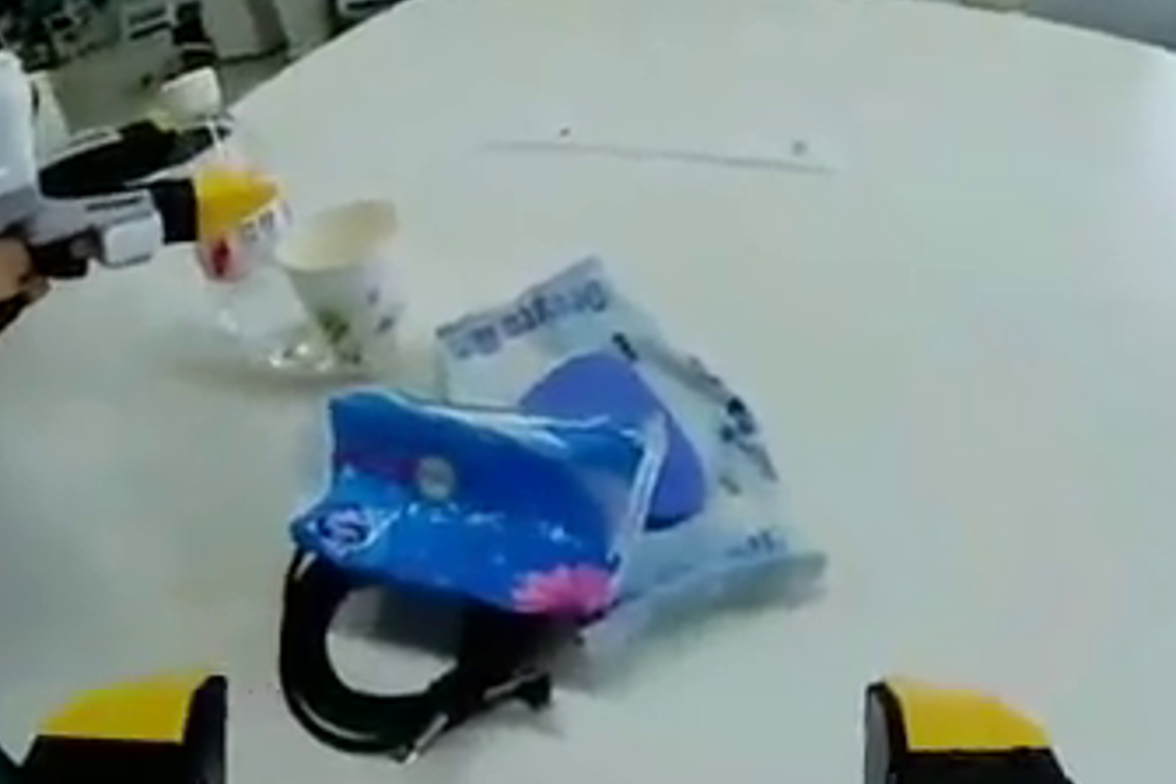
Q1. How much is the distance from the paper cup at column 313, row 239 to the blue tissue pack at column 509, row 509?
Options: 29.8 centimeters | 13.5 centimeters | 20.1 centimeters | 44.2 centimeters
A1. 20.1 centimeters

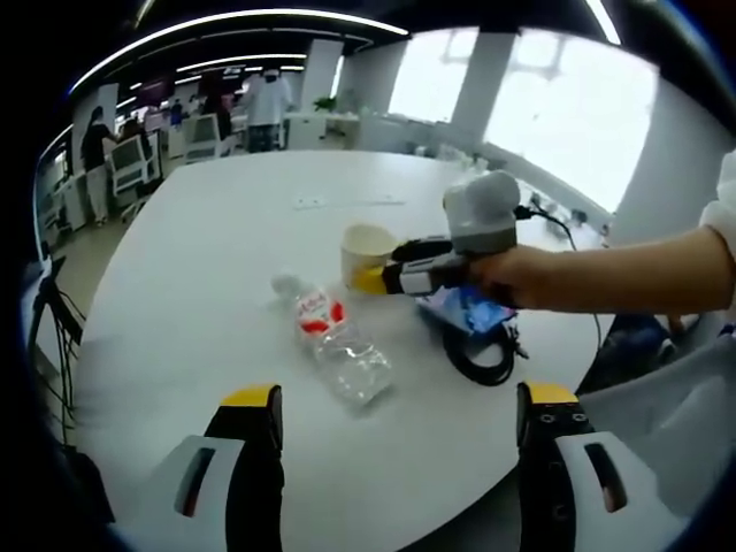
Q2. How much is the distance from the blue packet at column 461, row 307 to the plastic bottle at column 353, row 367?
Options: 14.1 centimeters | 9.1 centimeters
A2. 14.1 centimeters

